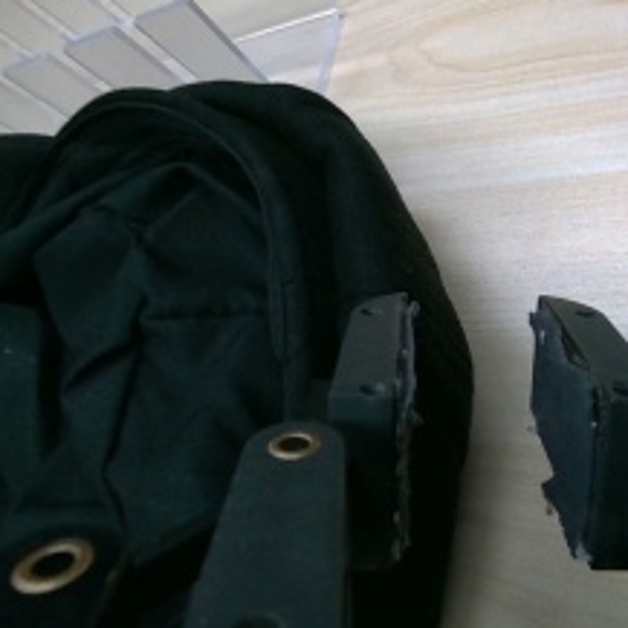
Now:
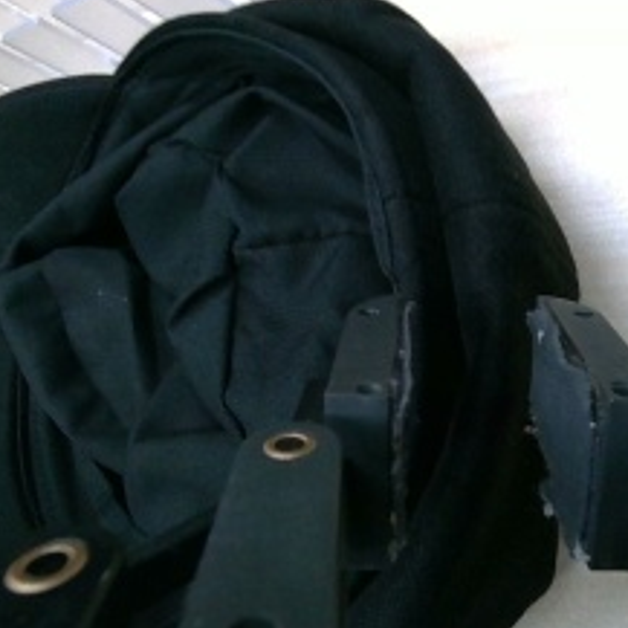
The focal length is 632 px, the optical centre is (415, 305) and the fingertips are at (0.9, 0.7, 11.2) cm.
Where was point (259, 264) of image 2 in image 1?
[163, 336]
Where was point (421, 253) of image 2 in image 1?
[313, 338]
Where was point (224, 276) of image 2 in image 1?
[127, 345]
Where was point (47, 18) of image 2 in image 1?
out of view
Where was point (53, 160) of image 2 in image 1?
out of view
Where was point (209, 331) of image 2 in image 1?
[103, 401]
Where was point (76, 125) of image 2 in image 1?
[9, 182]
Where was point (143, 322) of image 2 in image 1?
[49, 385]
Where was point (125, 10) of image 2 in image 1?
[76, 77]
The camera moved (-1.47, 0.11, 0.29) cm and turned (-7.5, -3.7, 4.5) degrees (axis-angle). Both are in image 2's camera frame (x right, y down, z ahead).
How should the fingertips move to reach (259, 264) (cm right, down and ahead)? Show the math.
In image 1: (163, 336)
Lens distortion: small
Without the rotation = (163, 336) rotated by (7.5, 3.7, -4.5) degrees = (209, 271)
Shift in x = 209 - 259 = -50 px
Pixels from centre = 209 - 415 = -206 px
Depth = (focal length * move right - pixels from centre * move ahead) / shift = (632 * (-1.47) - (-206) * 0.29) / (-50) = (-929.04 - (-59.74)) / (-50) = -869.3 / (-50) = 17.4 cm
Right of the camera = (x - centre x) * depth / focal length = (259 - 415) * 17.4 / 632 = -4.3 cm
Down from the camera = (y - centre y) * depth / focal length = (264 - 305) * 17.4 / 632 = -1.1 cm
From the fingertips = (right, down, depth) - fingertips = (-4.3, -1.1, 17.4) - (0.9, 0.7, 11.2) = (-5.2, -1.8, 6.2) cm
If I closed now, would that point be between the fingertips? no
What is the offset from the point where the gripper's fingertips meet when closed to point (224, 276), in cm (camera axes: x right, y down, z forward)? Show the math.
In image 1: (127, 345)
Lens distortion: small
Without the rotation = (127, 345) rotated by (7.5, 3.7, -4.5) degrees = (176, 283)
Shift in x = 176 - 224 = -48 px
Pixels from centre = 176 - 415 = -239 px
Depth = (focal length * move right - pixels from centre * move ahead) / shift = (632 * (-1.47) - (-239) * 0.29) / (-48) = (-929.04 - (-69.31)) / (-48) = -859.73 / (-48) = 17.9 cm
Right of the camera = (x - centre x) * depth / focal length = (224 - 415) * 17.9 / 632 = -5.4 cm
Down from the camera = (y - centre y) * depth / focal length = (276 - 305) * 17.9 / 632 = -0.8 cm
From the fingertips = (right, down, depth) - fingertips = (-5.4, -0.8, 17.9) - (0.9, 0.7, 11.2) = (-6.3, -1.5, 6.7) cm
If I closed now, would that point be between the fingertips? no
